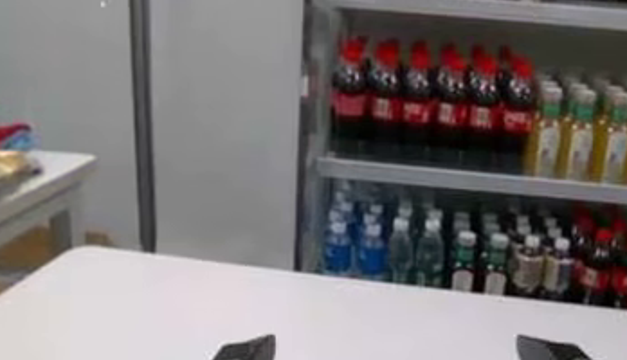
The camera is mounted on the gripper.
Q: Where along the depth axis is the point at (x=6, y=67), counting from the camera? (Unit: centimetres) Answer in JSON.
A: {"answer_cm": 197.5}
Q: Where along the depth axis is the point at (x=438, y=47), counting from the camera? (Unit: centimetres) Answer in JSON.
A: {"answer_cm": 149.4}
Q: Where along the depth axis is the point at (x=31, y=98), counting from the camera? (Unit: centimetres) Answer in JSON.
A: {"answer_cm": 198.9}
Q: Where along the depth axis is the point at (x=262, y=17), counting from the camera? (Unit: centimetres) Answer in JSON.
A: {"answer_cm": 179.2}
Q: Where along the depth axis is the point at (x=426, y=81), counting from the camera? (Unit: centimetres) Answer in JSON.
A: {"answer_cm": 124.2}
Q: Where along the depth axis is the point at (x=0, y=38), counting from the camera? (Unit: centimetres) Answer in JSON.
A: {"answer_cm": 195.3}
